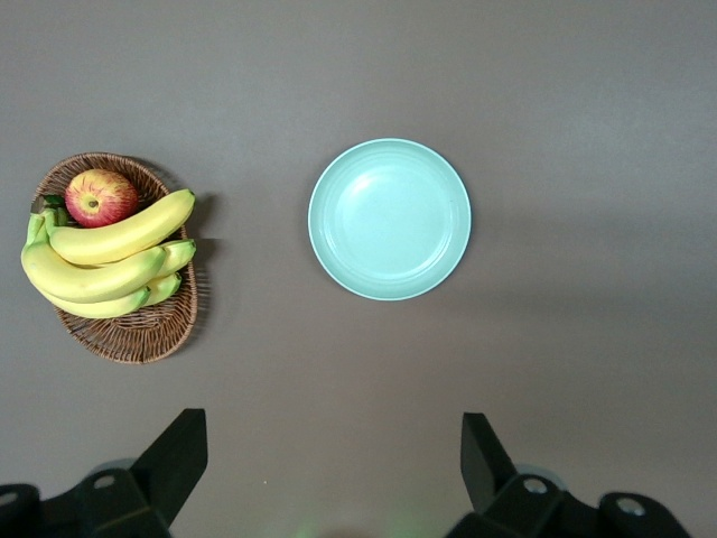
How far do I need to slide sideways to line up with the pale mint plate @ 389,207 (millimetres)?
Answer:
right 44
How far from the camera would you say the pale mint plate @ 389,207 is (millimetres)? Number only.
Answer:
546
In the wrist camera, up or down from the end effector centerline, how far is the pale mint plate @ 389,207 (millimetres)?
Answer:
up 111
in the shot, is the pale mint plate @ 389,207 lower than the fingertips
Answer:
no
